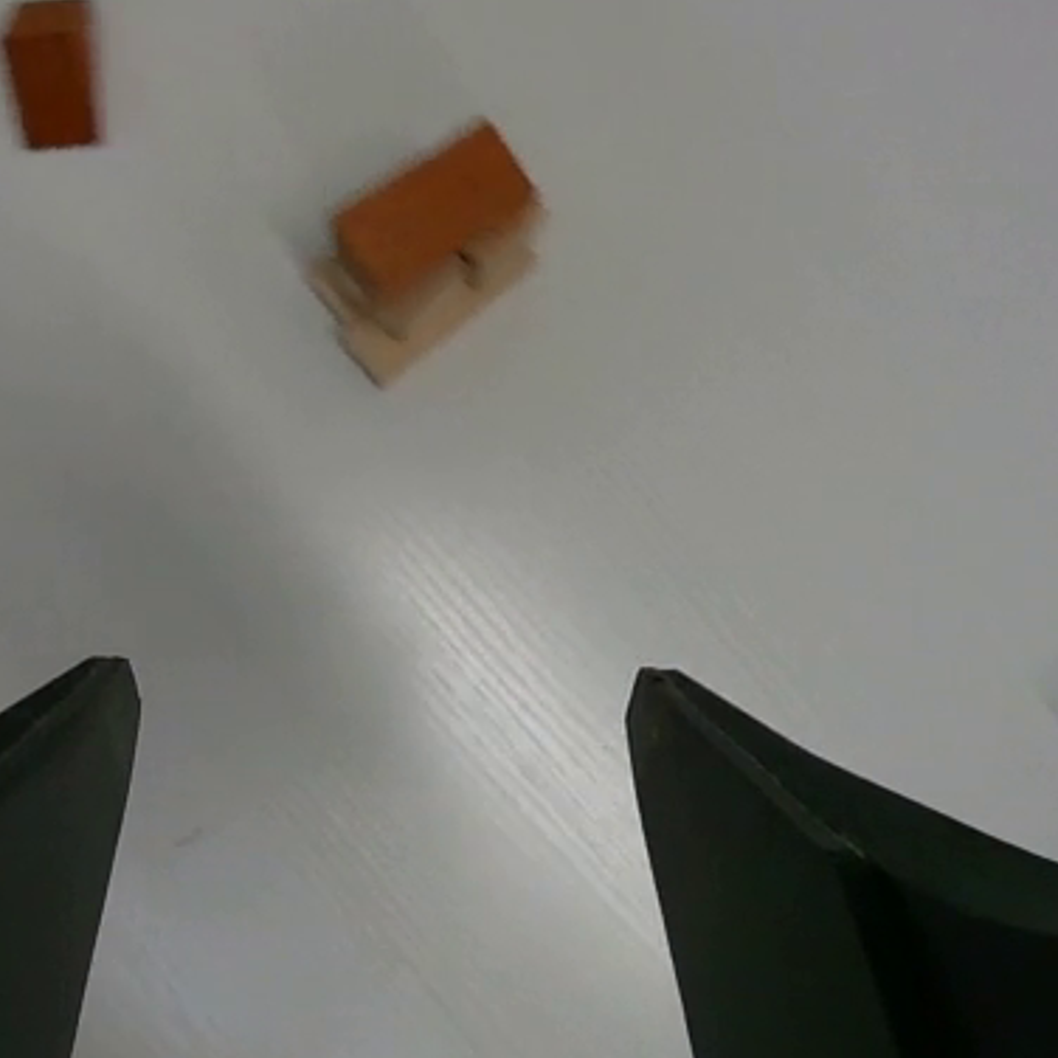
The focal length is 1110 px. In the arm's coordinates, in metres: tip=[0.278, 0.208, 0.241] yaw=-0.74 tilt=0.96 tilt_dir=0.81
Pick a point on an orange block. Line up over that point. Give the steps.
Orange block: at (412, 226)
Where the gripper would land: (351, 664)
Offset right in the image ≈ 0.017 m
Offset up in the image ≈ 0.135 m
Image right, in the arm's axes = (cos(yaw), sin(yaw)) = (cos(-0.74), sin(-0.74)) = (0.738, -0.674)
Image up, in the arm's axes = (-sin(yaw), cos(yaw)) = (0.674, 0.738)
Move = offset right × image right + offset up × image up = 0.017 × (0.738, -0.674) + 0.135 × (0.674, 0.738) = (0.104, 0.088) m
New position = tip + move = (0.278, 0.208) + (0.104, 0.088) = (0.382, 0.296) m
Length of the move = √(0.104² + 0.088²) = 0.136 m
Lined up before the move (within 0.02 m)? 0.136 ≥ 0.02, so no
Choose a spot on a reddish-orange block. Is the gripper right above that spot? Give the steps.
Reddish-orange block: at (49, 40)
Where the gripper would land: (351, 664)
Offset right in the image ≈ -0.108 m
Offset up in the image ≈ 0.219 m
Image right, in the arm's axes = (cos(yaw), sin(yaw)) = (cos(-0.74), sin(-0.74)) = (0.738, -0.674)
Image up, in the arm's axes = (-sin(yaw), cos(yaw)) = (0.674, 0.738)
Move = offset right × image right + offset up × image up = -0.108 × (0.738, -0.674) + 0.219 × (0.674, 0.738) = (0.068, 0.234) m
New position = tip + move = (0.278, 0.208) + (0.068, 0.234) = (0.346, 0.442) m
Length of the move = √(0.068² + 0.234²) = 0.244 m
Lined up (within 0.02 m)? 0.244 ≥ 0.02, so no
